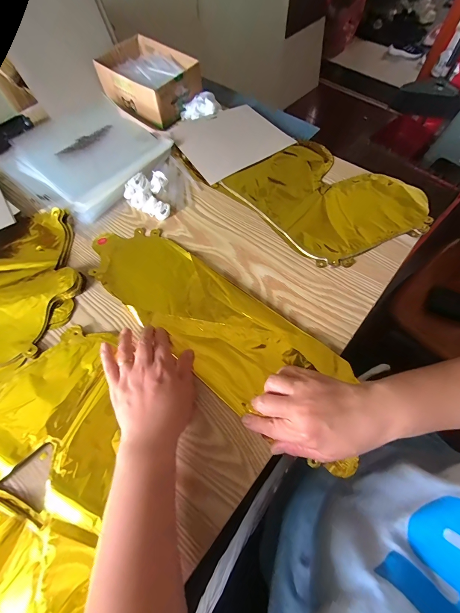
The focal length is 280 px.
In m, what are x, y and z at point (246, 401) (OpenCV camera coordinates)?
(0.019, 0.113, 0.336)

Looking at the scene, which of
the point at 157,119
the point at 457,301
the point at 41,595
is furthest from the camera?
the point at 457,301

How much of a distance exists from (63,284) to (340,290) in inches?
15.46

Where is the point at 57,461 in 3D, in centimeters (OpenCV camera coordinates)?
(-18.9, 17.1, 30.9)

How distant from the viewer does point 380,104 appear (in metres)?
1.942

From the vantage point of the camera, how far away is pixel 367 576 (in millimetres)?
196

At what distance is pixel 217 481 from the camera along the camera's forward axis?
0.303m

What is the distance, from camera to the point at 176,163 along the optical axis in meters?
0.521

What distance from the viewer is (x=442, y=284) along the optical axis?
94.9cm

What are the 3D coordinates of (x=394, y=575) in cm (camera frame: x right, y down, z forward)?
(10.9, 17.8, 18.7)

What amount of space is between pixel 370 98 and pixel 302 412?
250.3 centimetres

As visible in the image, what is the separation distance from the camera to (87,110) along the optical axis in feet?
1.847

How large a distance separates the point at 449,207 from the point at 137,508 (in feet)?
3.359

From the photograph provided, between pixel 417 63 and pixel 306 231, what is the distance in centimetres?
258.2

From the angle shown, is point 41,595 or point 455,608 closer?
point 455,608

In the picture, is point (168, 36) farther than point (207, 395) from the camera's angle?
Yes

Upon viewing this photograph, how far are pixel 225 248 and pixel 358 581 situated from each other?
0.385 m

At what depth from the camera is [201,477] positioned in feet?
1.002

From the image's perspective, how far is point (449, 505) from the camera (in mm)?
194

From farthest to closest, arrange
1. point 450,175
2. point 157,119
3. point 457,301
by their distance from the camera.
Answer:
1. point 450,175
2. point 457,301
3. point 157,119

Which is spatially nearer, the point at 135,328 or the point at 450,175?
the point at 135,328

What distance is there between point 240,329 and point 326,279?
0.147 meters

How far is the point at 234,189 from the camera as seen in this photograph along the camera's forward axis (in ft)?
1.599
